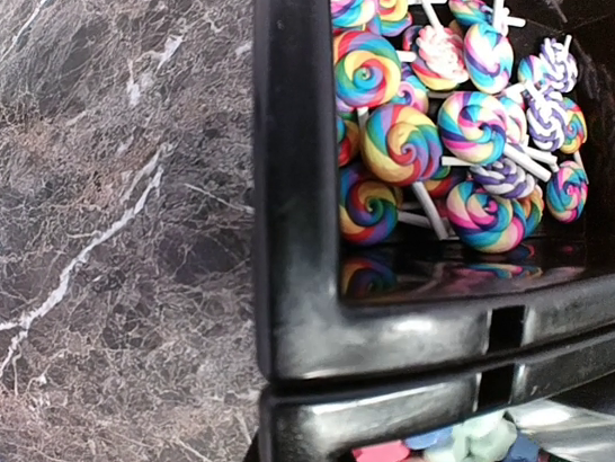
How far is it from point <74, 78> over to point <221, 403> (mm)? 201 mm
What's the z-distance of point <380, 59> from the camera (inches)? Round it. 4 in
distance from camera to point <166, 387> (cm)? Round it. 19 cm
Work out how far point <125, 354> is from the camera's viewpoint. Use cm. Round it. 19 cm
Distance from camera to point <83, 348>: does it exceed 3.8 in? Yes
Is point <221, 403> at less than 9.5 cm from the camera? No
